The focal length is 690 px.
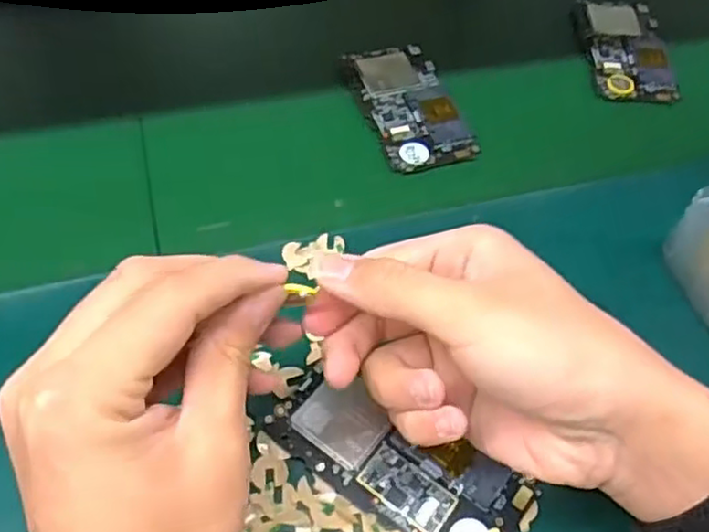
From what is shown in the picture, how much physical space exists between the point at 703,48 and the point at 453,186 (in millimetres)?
325

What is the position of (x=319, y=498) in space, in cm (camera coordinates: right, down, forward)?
(-1.6, 10.9, 32.4)

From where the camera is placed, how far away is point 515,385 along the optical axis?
0.792 feet

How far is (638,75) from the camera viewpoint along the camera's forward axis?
0.527 m

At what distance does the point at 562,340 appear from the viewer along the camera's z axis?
0.775 feet

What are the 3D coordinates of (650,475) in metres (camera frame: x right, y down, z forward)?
(0.105, 0.075, 0.240)

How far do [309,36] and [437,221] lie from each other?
471 mm

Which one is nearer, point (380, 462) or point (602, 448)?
point (602, 448)

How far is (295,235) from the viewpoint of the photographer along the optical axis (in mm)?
433

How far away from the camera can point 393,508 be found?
1.049 feet

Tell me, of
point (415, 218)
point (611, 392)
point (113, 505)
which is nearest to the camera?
point (113, 505)

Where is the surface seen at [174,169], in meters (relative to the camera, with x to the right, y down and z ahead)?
(-0.118, -0.063, 0.461)

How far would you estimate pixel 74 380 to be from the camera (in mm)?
205

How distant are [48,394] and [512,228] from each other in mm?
299

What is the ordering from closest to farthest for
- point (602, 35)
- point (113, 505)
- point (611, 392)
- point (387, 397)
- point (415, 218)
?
point (113, 505)
point (611, 392)
point (387, 397)
point (415, 218)
point (602, 35)

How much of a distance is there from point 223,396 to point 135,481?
0.042 m

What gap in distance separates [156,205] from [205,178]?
36mm

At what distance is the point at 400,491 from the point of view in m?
0.324

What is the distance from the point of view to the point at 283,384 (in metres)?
0.355

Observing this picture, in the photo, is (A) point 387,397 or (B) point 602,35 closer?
(A) point 387,397

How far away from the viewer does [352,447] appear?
13.10 inches

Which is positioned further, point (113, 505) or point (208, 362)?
point (208, 362)

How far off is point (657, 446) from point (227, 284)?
0.159m
